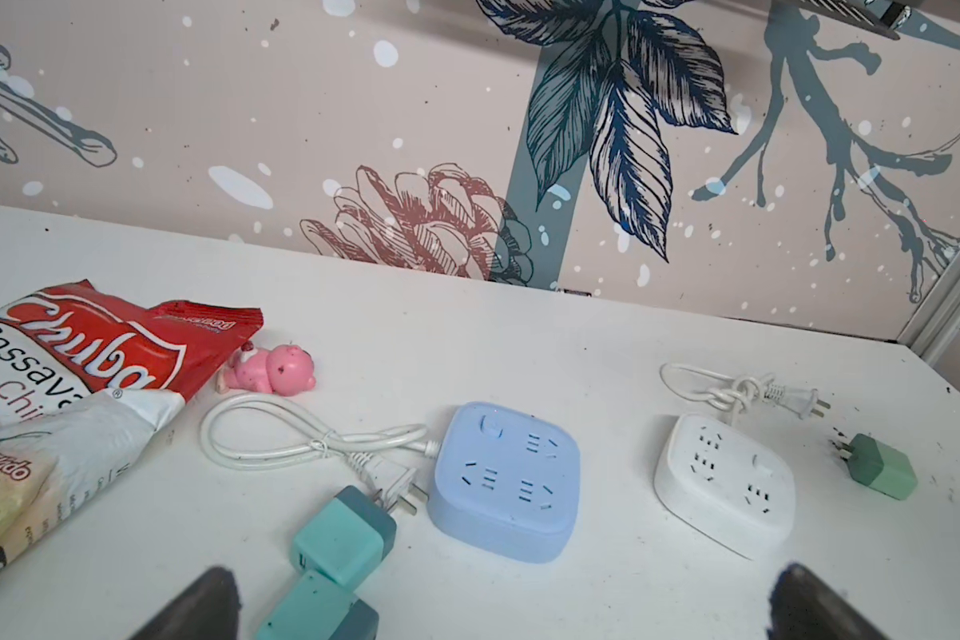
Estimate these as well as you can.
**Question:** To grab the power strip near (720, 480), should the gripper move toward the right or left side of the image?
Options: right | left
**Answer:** right

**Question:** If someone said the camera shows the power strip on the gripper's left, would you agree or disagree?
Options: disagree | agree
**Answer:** disagree

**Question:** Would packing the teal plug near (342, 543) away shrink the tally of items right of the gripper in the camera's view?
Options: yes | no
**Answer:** no

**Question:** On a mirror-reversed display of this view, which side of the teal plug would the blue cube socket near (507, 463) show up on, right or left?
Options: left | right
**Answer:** left

